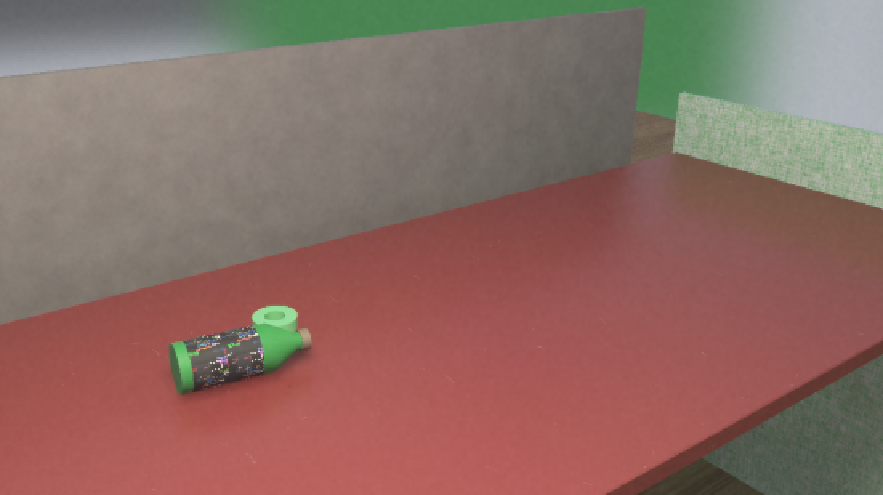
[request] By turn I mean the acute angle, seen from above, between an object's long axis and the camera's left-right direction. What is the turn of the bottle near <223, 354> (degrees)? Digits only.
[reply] 30
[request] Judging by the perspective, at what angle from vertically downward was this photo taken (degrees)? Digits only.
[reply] 67
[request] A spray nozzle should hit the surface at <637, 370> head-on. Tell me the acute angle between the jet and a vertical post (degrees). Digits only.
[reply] 0
